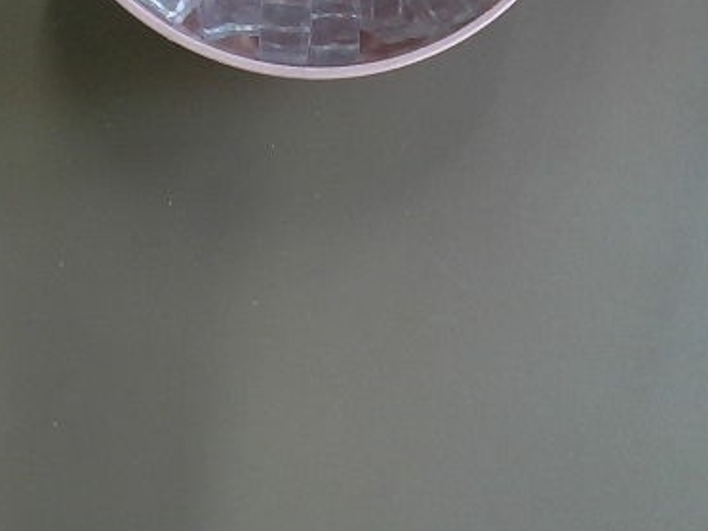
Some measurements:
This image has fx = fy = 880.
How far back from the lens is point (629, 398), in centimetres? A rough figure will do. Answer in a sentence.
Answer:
Looking through the camera, point (629, 398) is about 39 centimetres away.
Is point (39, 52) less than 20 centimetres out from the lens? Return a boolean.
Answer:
false
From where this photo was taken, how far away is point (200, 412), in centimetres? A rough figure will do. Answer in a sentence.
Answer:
Point (200, 412) has a depth from the camera of 38 centimetres.
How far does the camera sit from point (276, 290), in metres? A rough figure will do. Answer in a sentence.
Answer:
Point (276, 290) is at a depth of 0.39 metres.
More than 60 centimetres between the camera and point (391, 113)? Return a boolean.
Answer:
false
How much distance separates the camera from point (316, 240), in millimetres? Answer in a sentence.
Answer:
Point (316, 240) has a depth from the camera of 386 millimetres.
